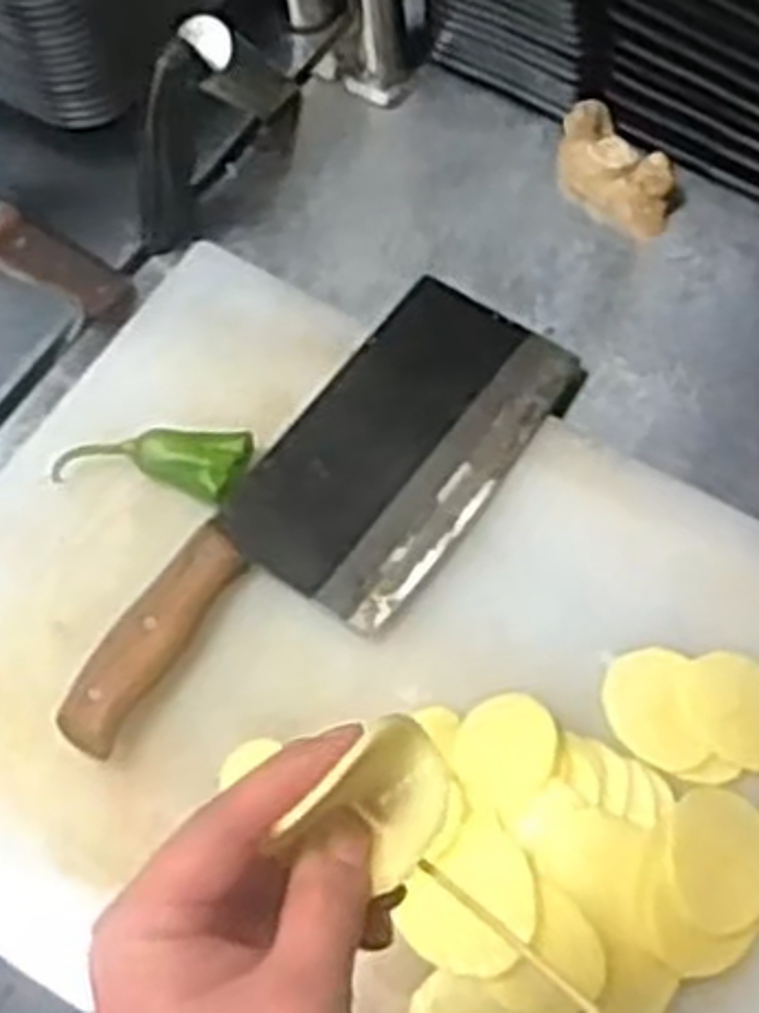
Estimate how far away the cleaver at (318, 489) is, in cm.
70.6
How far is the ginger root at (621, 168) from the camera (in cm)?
82.9
